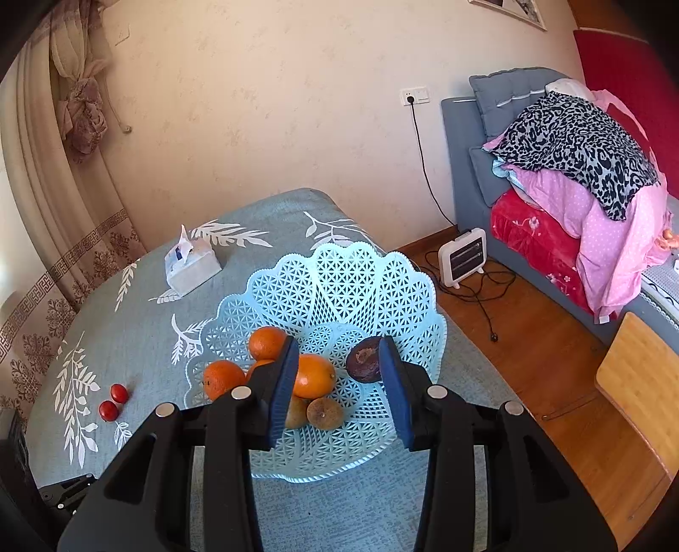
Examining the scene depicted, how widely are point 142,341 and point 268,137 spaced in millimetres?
999

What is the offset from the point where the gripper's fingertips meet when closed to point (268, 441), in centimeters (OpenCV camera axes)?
(-2.1, 1.2, -6.4)

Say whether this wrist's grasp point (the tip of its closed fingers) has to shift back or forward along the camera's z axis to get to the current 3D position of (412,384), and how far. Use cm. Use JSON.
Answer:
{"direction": "back", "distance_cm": 4.4}

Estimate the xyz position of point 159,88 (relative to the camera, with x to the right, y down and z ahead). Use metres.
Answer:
(-0.776, -0.836, 0.710)

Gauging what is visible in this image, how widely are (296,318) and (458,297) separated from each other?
1133 mm

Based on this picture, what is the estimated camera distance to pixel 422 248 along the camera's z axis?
1.543 metres

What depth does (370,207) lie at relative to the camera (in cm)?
132.5

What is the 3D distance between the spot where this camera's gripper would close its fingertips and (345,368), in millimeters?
91

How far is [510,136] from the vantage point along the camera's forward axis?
952 mm

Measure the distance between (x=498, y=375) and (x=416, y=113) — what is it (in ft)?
4.509

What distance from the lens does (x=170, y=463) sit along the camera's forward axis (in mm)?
47

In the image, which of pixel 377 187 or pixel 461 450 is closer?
pixel 461 450

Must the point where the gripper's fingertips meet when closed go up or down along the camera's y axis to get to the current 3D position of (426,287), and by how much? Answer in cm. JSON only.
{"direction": "up", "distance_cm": 3.0}

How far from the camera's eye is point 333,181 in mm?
1202

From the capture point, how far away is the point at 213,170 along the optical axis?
100.1 cm

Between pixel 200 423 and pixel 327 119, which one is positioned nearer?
pixel 200 423

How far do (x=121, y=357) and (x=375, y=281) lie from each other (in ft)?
1.352

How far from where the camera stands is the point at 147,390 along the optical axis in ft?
0.806

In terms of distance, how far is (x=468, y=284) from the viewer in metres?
1.236

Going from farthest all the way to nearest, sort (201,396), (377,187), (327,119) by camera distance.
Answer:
(377,187)
(327,119)
(201,396)

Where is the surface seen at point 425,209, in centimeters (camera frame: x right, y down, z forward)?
(52.4, -40.3, 143.4)

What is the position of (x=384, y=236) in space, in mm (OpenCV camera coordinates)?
(272, -237, 1444)

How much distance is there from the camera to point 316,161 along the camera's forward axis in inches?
44.41

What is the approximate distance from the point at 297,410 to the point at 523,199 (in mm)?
1309

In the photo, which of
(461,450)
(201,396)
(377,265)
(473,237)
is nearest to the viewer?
(461,450)

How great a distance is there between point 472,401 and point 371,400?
7.8 centimetres
